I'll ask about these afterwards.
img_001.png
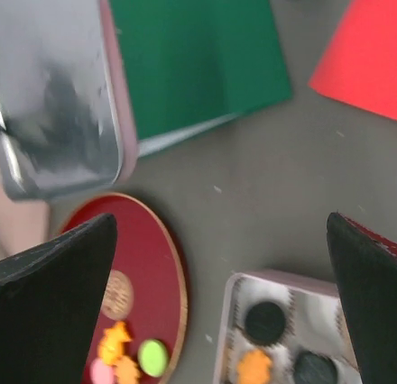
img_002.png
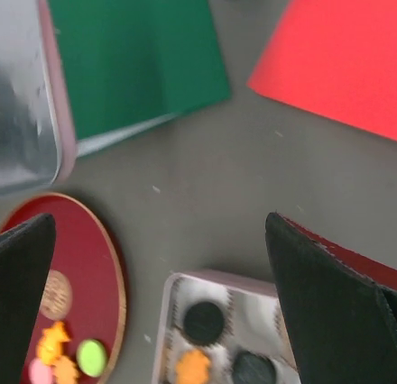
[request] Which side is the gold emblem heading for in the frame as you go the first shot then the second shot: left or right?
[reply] left
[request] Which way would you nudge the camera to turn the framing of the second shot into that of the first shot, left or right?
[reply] left
